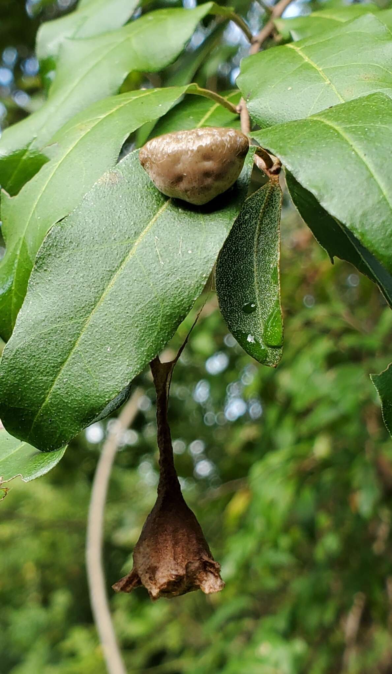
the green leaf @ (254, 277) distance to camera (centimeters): 11.5
